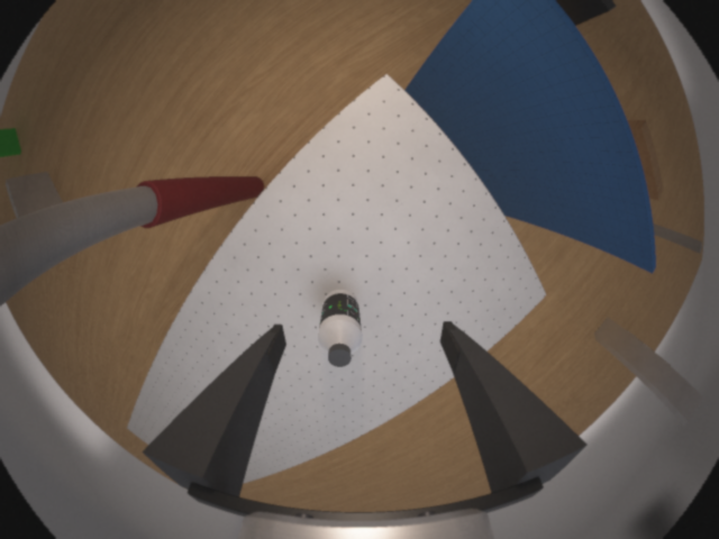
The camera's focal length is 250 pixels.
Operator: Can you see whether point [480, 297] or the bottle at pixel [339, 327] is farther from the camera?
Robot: Between the bottle at pixel [339, 327] and point [480, 297], the one that lies farther from the camera is point [480, 297].
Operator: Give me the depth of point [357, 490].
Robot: Point [357, 490] sits 189.4 centimeters from the camera.
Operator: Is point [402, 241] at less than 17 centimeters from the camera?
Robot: No.
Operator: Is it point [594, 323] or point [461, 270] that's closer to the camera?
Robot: When point [594, 323] and point [461, 270] are compared by distance to the camera, the closer is point [461, 270].
